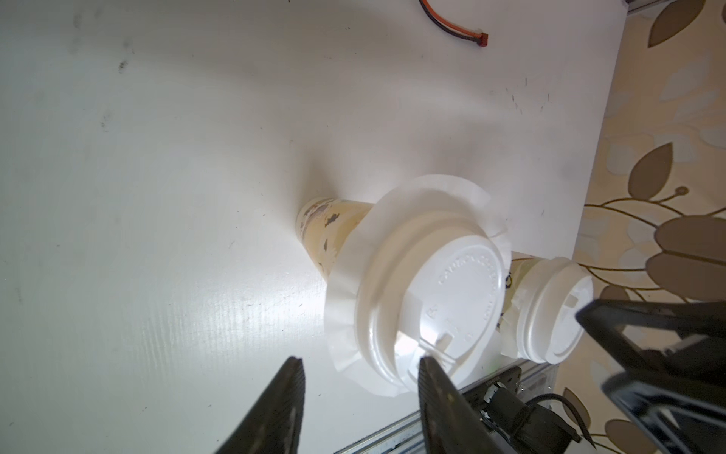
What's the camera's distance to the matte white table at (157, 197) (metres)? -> 0.209 m
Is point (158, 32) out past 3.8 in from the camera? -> yes
